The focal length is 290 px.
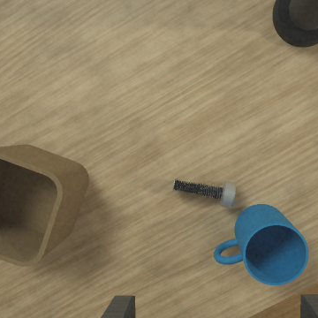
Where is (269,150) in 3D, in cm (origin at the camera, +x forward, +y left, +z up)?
(41.8, -16.4, 1.2)

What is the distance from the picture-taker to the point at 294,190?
1.374ft

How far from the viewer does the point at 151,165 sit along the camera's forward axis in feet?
1.46

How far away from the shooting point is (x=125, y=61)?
43.3 centimetres

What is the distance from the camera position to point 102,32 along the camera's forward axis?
433 millimetres

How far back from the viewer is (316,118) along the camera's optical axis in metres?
0.40

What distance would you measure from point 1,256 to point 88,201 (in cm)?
12.7

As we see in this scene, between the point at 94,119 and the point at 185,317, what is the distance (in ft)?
1.12

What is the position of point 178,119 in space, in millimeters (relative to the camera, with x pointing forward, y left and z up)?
(432, -30, 58)

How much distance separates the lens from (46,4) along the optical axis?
1.443 ft

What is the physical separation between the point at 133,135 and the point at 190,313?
29.5 cm

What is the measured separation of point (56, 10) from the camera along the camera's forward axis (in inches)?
17.28

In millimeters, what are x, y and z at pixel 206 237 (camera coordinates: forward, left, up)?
(446, -73, -122)

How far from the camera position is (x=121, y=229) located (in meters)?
0.46

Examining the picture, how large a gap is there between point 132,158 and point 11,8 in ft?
0.90

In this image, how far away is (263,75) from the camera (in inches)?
16.04
